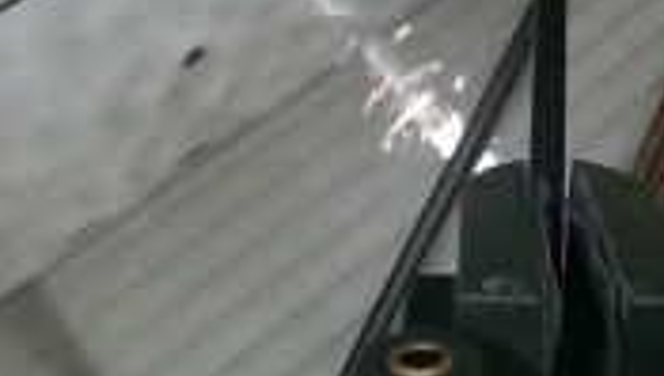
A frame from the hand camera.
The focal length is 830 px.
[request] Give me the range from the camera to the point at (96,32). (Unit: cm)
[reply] 16.6 centimeters
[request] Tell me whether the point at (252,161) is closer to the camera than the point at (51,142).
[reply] nope
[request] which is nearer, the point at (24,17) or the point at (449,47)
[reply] the point at (24,17)
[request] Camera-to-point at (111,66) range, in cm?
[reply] 17.5 centimeters
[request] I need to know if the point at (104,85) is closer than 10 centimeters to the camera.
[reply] nope
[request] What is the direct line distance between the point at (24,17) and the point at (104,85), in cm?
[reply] 2.6 centimeters
